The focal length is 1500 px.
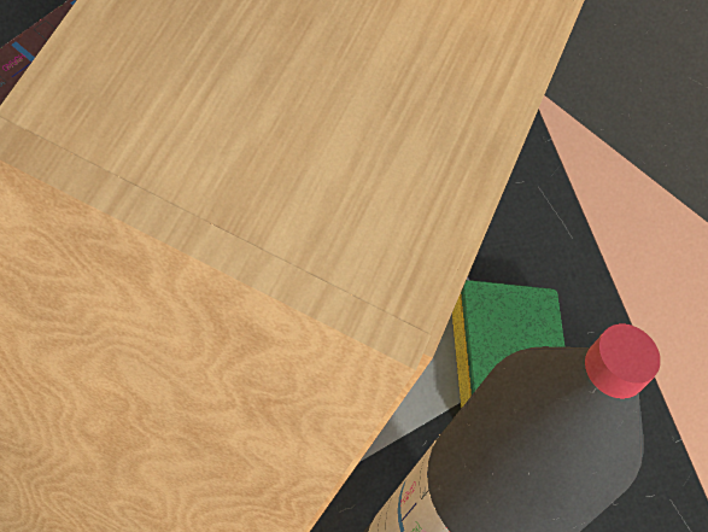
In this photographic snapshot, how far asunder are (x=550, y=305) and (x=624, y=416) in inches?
13.45

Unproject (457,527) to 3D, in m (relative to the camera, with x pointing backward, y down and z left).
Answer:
(-0.774, 0.135, -0.053)

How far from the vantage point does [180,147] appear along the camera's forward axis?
1.664ft

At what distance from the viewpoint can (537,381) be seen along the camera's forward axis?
0.711 meters

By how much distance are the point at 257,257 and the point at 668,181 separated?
1.892 feet

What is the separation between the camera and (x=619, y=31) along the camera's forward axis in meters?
0.959

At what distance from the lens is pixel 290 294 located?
489mm

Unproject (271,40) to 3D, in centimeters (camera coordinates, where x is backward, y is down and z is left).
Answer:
(-54.3, -8.1, 3.0)

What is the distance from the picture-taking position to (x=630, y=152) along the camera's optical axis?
3.338ft

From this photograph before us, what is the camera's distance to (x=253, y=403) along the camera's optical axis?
0.544 m

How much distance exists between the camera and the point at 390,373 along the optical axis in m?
0.495

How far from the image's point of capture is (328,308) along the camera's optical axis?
0.491m

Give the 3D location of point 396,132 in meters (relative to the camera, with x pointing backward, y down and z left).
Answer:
(-0.537, -0.048, -0.015)

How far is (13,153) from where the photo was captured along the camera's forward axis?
487 mm

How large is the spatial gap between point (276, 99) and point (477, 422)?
258 mm
